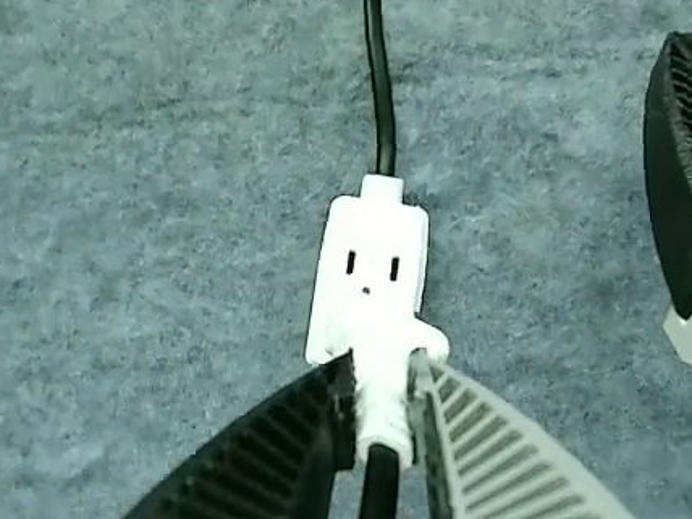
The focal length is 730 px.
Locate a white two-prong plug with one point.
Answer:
(382, 417)

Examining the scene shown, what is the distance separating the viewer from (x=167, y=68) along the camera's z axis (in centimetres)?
21.1

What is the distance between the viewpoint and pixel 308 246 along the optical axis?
0.22 meters

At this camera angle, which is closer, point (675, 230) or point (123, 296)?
point (675, 230)

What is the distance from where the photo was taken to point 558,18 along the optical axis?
21.3 cm

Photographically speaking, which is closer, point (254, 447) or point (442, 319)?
point (254, 447)

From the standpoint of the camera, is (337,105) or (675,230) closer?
(675,230)

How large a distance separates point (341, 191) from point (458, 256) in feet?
0.13

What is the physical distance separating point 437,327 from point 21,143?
0.13 metres

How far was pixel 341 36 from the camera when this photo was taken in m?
0.21

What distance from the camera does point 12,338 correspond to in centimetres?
21.8

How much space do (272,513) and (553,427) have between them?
0.506 ft

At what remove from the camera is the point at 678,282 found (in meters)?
0.14

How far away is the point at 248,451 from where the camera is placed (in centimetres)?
10.6

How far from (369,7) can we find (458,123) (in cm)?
4.1

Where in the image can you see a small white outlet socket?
(369,274)

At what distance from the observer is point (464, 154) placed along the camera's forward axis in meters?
0.22

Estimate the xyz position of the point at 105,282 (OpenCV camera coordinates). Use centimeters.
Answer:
(-6.9, 0.7, 21.7)

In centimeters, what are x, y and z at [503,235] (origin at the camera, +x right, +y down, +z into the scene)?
(4.8, -0.7, 21.8)
